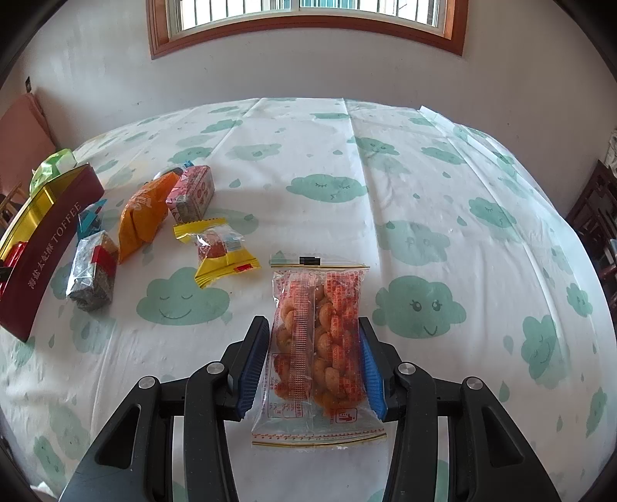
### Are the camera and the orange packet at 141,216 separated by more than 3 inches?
yes

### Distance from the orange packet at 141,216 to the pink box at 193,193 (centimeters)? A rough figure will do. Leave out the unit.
5

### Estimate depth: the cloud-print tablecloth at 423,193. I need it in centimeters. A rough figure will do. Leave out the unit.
21

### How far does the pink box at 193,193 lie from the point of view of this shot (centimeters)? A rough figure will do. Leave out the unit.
16

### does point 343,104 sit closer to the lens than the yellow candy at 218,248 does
no

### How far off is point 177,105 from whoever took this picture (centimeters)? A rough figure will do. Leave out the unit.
95

